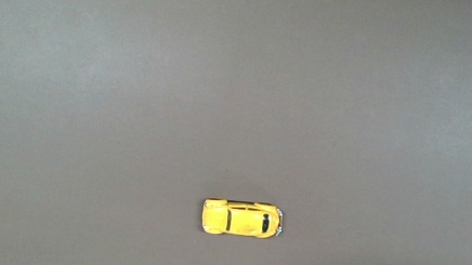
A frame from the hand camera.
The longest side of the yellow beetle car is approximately one hundred eight millimetres.
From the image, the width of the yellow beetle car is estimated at forty-three millimetres.
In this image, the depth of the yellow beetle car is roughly five hundred sixty-one millimetres.
